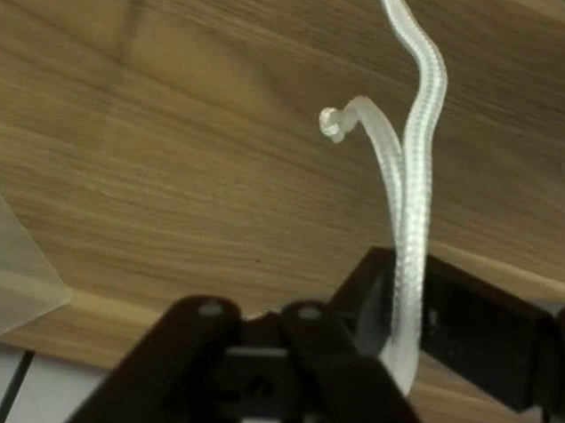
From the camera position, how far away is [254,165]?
1.303ft

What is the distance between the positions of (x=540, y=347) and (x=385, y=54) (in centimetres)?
28.1

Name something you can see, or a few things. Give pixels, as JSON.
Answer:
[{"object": "white rope", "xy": [429, 94]}]

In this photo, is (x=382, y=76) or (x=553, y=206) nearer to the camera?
(x=382, y=76)

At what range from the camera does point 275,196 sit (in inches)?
15.99

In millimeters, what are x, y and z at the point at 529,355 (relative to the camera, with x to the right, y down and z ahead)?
(40, 23, 105)

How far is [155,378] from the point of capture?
10.5 centimetres

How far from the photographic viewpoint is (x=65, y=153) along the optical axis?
384mm

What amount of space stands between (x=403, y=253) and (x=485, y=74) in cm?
26.8

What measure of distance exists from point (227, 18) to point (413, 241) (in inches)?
9.76

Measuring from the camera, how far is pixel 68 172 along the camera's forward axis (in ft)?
1.27

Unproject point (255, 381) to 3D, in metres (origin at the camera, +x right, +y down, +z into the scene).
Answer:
(-0.005, 0.029, 0.111)

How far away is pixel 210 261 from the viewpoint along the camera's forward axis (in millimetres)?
420

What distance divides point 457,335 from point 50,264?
1.065 ft

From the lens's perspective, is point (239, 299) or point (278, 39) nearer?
point (278, 39)

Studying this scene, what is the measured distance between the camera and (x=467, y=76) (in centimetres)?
38.5

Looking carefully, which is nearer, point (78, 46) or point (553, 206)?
point (78, 46)

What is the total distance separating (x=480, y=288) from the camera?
138 millimetres
